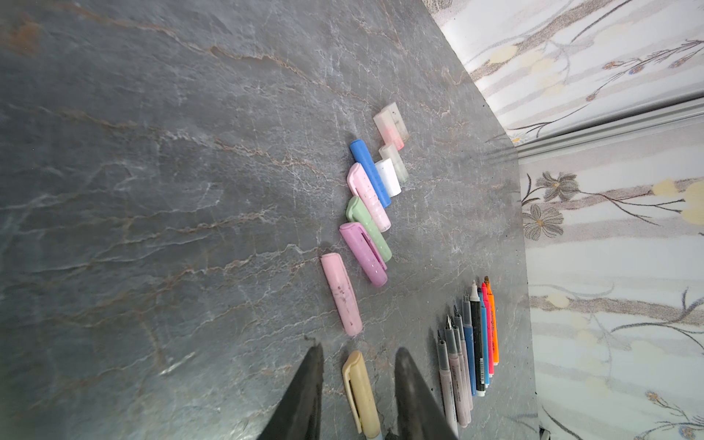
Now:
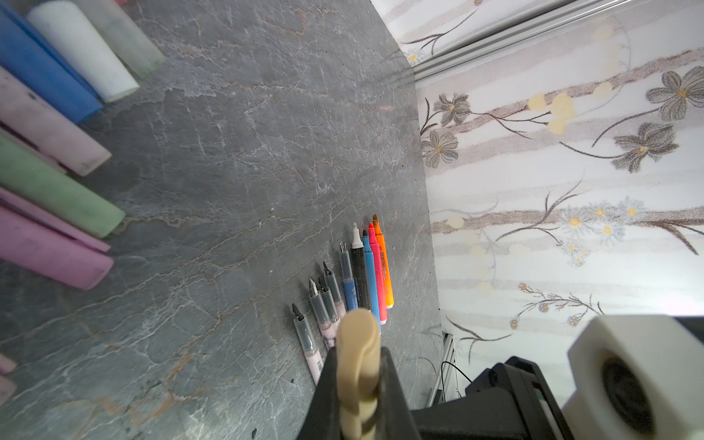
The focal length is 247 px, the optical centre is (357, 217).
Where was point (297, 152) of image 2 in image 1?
[444, 222]
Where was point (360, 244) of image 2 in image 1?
[477, 298]
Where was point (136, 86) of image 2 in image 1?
[400, 190]
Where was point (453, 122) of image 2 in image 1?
[558, 199]
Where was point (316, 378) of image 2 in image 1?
[445, 396]
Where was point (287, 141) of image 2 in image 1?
[440, 215]
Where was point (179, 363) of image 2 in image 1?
[392, 342]
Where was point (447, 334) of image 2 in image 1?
[543, 430]
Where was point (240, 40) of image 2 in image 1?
[425, 154]
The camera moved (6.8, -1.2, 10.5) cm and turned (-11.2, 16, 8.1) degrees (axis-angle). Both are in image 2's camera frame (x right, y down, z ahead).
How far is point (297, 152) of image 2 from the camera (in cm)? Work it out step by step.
Same point in image 1: (444, 222)
Lens distortion: small
With the camera's turn undone = (444, 222) rotated by (11.2, -16, -8.1) degrees = (369, 167)
Parallax in x = 369 - 297 = 72 px
Pixels from centre = 369 - 357 = 12 px
Depth = (focal length * move right - pixels from centre * move ahead) / parallax = (247 * 6.8 - 12 * 10.5) / 72 = (1679.6 - 126) / 72 = 1553.6 / 72 = 21.6 cm
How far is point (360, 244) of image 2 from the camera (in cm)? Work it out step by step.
Same point in image 1: (477, 298)
Lens distortion: small
With the camera's turn undone = (477, 298) rotated by (11.2, -16, -8.1) degrees = (403, 231)
Parallax in x = 403 - 360 = 43 px
Pixels from centre = 403 - 357 = 46 px
Depth = (focal length * move right - pixels from centre * move ahead) / parallax = (247 * 6.8 - 46 * 10.5) / 43 = (1679.6 - 483) / 43 = 1196.6 / 43 = 27.8 cm
